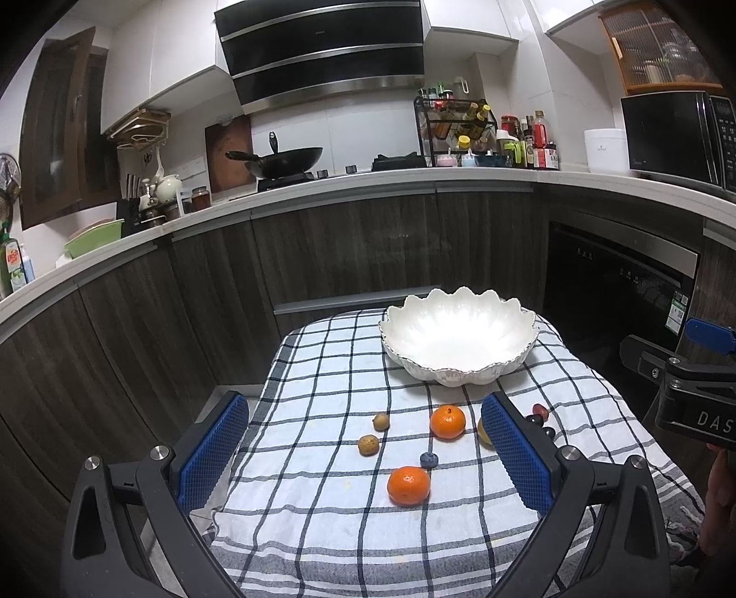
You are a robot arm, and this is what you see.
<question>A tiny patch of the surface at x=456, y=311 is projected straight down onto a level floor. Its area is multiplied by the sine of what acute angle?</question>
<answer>Approx. 43°</answer>
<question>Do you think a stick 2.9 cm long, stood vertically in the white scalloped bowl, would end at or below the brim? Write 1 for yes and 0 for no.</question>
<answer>1</answer>
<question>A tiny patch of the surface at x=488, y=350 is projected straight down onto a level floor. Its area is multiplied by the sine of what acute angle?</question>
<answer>Approx. 87°</answer>
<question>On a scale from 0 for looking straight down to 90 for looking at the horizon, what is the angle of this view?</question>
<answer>Approx. 68°</answer>
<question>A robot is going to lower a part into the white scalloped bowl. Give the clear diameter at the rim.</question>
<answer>Approx. 27.0 cm</answer>
